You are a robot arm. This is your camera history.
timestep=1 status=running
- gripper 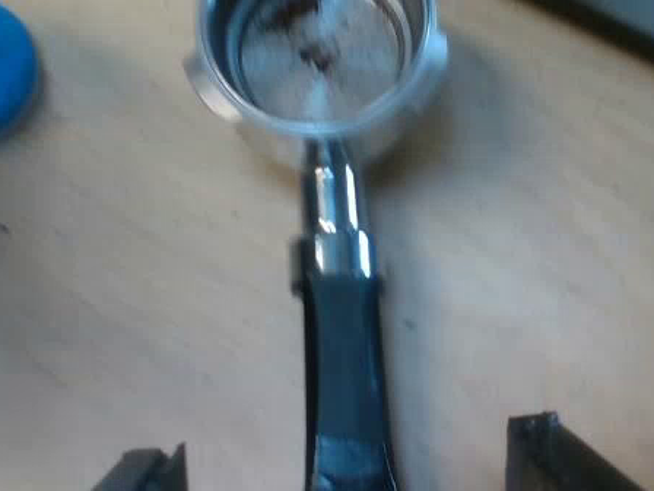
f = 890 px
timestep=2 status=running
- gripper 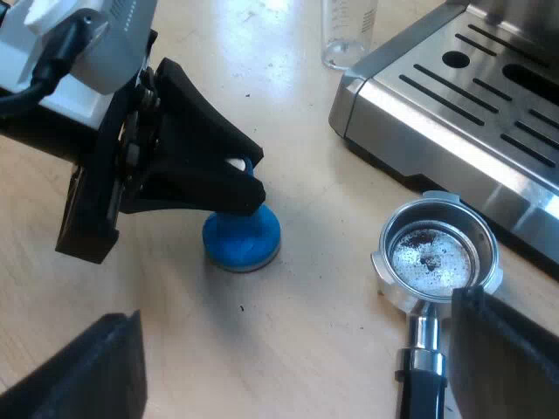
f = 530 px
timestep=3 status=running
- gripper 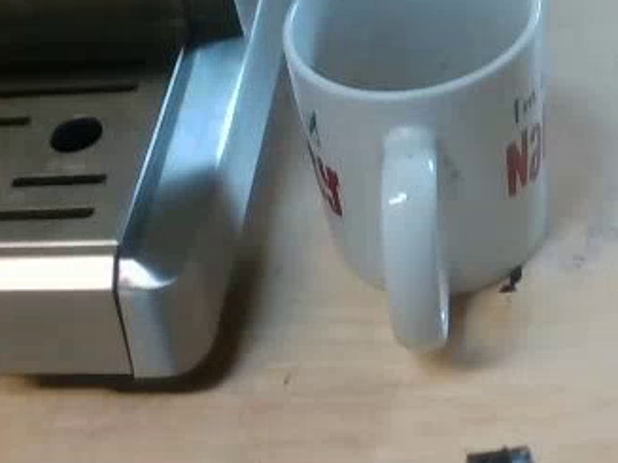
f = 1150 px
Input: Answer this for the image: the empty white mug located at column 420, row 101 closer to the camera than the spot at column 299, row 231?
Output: yes
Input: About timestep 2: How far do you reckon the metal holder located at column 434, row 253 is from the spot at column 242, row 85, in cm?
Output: 23.3 cm
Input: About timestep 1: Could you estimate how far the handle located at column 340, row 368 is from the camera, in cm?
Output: 22.8 cm
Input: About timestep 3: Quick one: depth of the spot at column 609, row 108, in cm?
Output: 45.4 cm
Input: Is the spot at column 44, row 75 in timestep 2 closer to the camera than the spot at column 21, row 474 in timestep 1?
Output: yes
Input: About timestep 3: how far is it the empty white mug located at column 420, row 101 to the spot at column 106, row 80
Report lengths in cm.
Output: 14.2 cm
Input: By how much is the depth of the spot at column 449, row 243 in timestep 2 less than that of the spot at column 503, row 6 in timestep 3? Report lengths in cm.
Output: 8.5 cm
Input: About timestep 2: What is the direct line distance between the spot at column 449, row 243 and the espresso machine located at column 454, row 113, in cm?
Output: 9.4 cm
